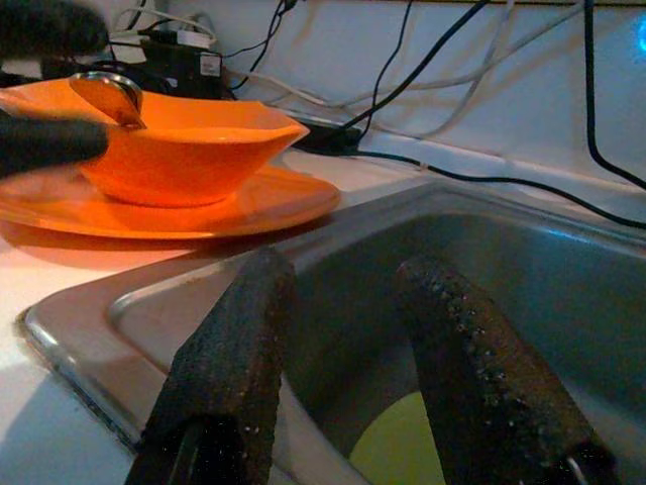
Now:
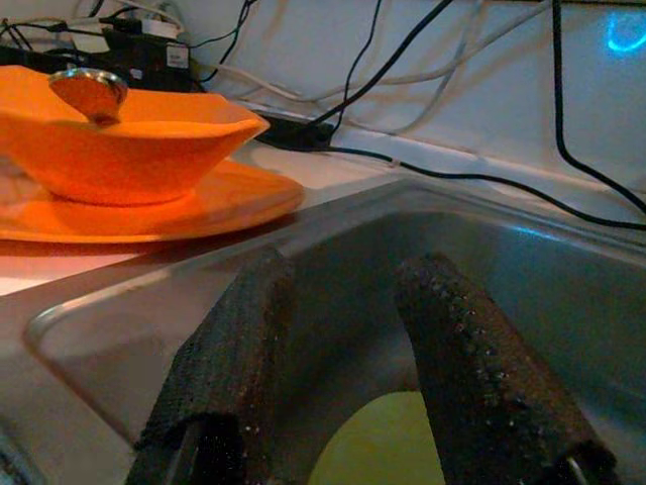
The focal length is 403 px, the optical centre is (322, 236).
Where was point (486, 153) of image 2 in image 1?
[514, 156]
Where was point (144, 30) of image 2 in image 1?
[179, 41]
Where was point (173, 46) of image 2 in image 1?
[206, 56]
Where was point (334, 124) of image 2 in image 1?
[362, 129]
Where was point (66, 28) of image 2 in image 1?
[107, 41]
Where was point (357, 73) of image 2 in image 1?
[386, 79]
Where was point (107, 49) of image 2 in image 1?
[144, 59]
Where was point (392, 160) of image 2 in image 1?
[420, 163]
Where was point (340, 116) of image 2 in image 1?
[368, 121]
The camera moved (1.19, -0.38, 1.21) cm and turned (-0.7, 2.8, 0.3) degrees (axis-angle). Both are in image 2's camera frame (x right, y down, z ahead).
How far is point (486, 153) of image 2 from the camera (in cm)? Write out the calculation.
In image 1: (514, 156)
Lens distortion: small
Corrected for the turn = (514, 156) rotated by (0.7, -2.8, -0.3) degrees = (490, 152)
Shift in x = 490 - 486 = 4 px, too small to triangulate
Estimated depth ≈ 47.0 cm
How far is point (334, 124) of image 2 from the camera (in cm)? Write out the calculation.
In image 1: (362, 129)
Lens distortion: small
Corrected for the turn = (362, 129) rotated by (0.7, -2.8, -0.3) degrees = (342, 124)
Shift in x = 342 - 334 = 8 px, too small to triangulate
Estimated depth ≈ 55.1 cm
